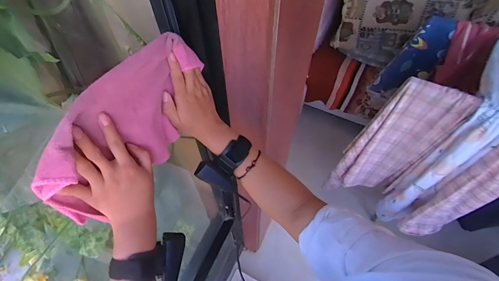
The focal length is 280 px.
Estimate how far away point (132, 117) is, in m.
0.341
